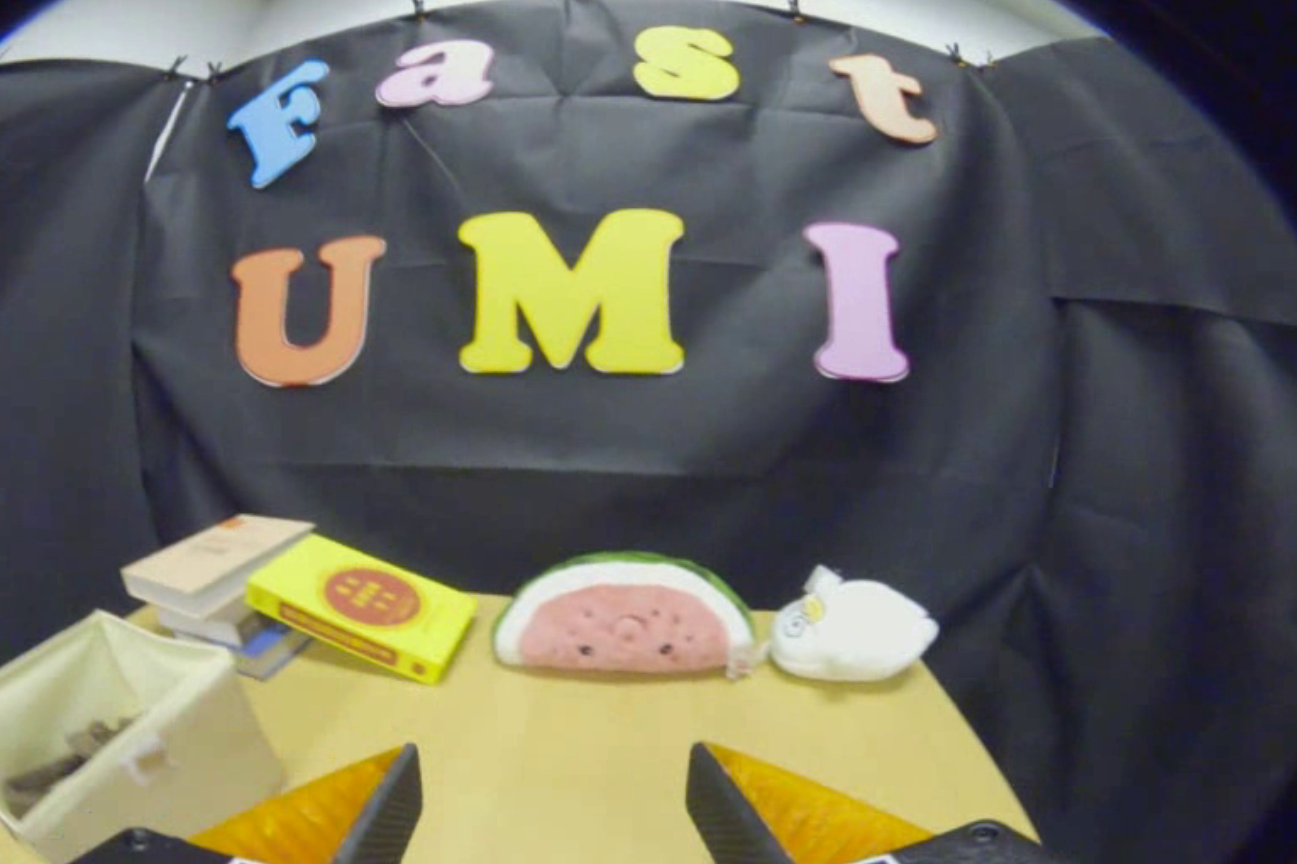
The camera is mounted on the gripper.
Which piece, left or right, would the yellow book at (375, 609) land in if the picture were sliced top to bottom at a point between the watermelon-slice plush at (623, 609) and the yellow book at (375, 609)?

left

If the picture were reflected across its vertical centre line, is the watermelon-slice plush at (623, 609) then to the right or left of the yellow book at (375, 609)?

left

